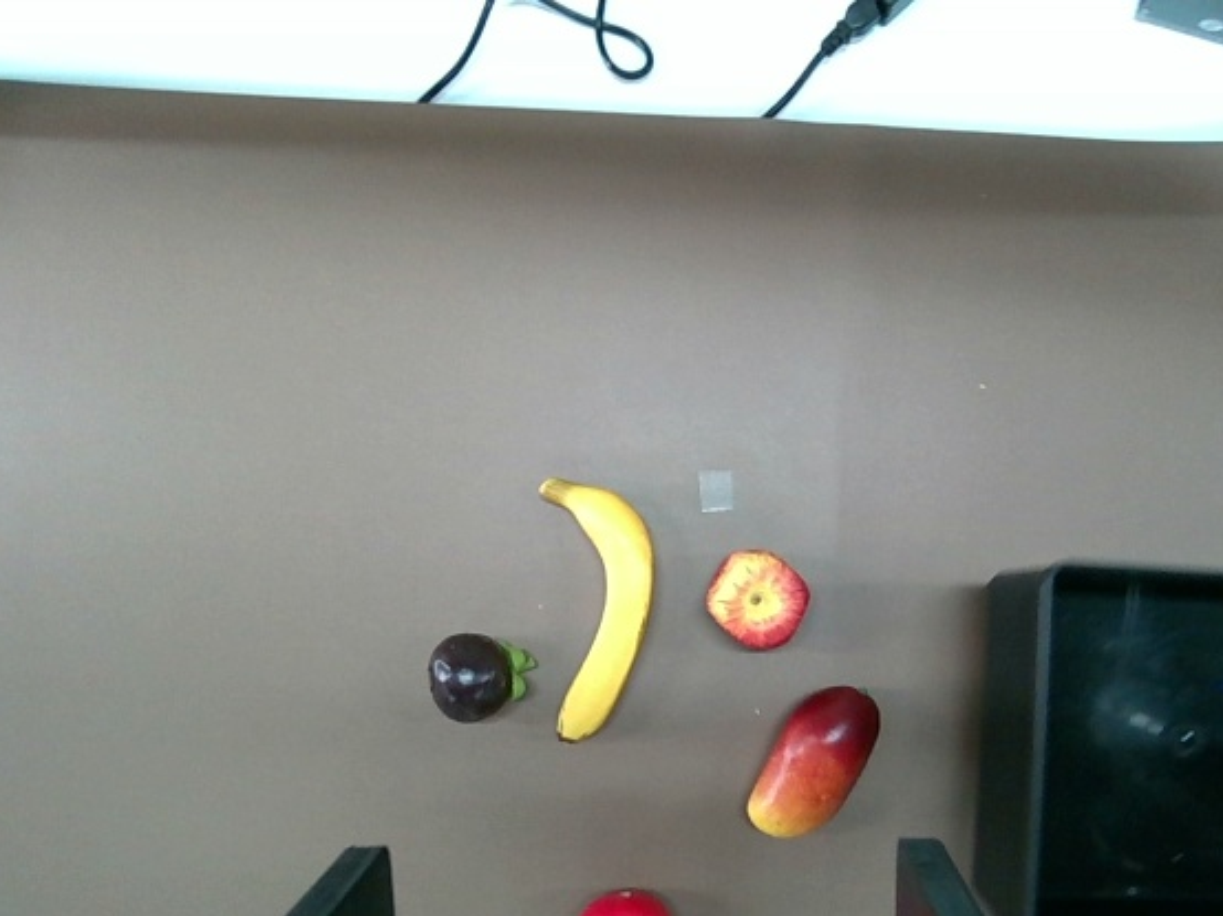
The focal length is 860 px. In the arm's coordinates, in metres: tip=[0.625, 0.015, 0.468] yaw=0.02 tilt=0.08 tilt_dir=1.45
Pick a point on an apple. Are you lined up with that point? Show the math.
Apple: at (758, 599)
Spot straight below the gripper: (685, 618)
Error right in the image ≈ 0.051 m
Error up in the image ≈ 0.019 m
Image right, in the arm's axes = (cos(yaw), sin(yaw)) = (cos(0.02), sin(0.02)) = (1.000, 0.020)
Image up, in the arm's axes = (-sin(yaw), cos(yaw)) = (-0.020, 1.000)
Move = error right · image right + error up · image up = 0.051 · (1.000, 0.020) + 0.019 · (-0.020, 1.000) = (0.051, 0.020) m
New position = tip + move = (0.625, 0.015) + (0.051, 0.020) = (0.676, 0.035) m
Distance to move = √(0.051² + 0.020²) = 0.055 m
Lined up (within 0.02 m)? 0.055 ≥ 0.02, so no
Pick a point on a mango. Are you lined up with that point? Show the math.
Mango: at (815, 764)
Spot straight below the gripper: (685, 618)
Error right in the image ≈ 0.090 m
Error up in the image ≈ -0.097 m
Image right, in the arm's axes = (cos(yaw), sin(yaw)) = (cos(0.02), sin(0.02)) = (1.000, 0.020)
Image up, in the arm's axes = (-sin(yaw), cos(yaw)) = (-0.020, 1.000)
Move = error right · image right + error up · image up = 0.090 · (1.000, 0.020) + (-0.097) · (-0.020, 1.000) = (0.092, -0.095) m
New position = tip + move = (0.625, 0.015) + (0.092, -0.095) = (0.717, -0.080) m
Distance to move = √(0.092² + (-0.095)²) = 0.132 m
Lined up (within 0.02 m)? 0.132 ≥ 0.02, so no
